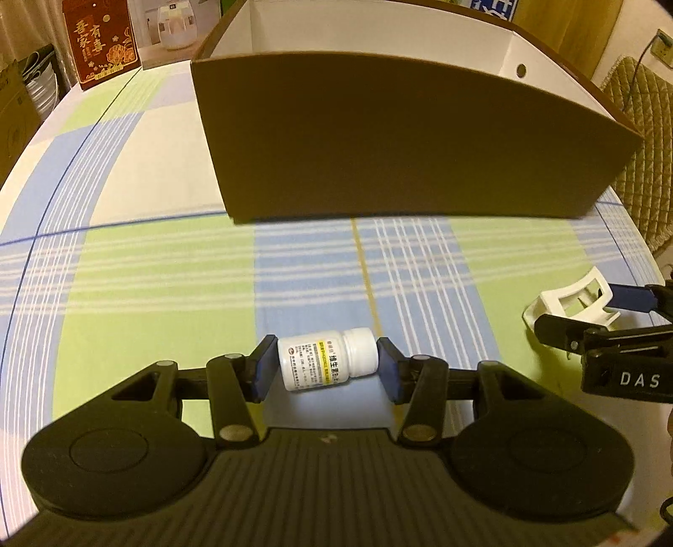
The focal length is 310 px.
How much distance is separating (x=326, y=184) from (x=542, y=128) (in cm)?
14.8

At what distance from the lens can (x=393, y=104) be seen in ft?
0.464

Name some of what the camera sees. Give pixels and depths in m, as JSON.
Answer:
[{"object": "brown storage box", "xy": [400, 147], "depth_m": 0.168}, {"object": "red gift box", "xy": [105, 43], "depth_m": 0.287}, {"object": "tablecloth", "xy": [160, 286], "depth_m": 0.185}]

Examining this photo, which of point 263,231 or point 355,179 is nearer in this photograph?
point 355,179

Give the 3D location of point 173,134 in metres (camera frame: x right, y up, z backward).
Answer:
(-0.153, 0.133, -0.265)

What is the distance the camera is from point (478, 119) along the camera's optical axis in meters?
0.150

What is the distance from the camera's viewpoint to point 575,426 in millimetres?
49

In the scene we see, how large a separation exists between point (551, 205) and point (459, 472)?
10.44 inches

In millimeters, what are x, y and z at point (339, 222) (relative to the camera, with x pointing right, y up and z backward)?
(8, 32, -220)

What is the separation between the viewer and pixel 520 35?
26.5 centimetres

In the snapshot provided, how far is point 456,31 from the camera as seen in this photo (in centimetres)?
28.6

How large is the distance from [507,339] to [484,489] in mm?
166

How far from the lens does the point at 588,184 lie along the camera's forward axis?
197 millimetres

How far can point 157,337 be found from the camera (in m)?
0.167

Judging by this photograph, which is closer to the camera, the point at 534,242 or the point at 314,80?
the point at 314,80

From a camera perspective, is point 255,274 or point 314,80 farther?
point 255,274

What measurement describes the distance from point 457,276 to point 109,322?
0.236m

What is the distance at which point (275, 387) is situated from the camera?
0.159 metres
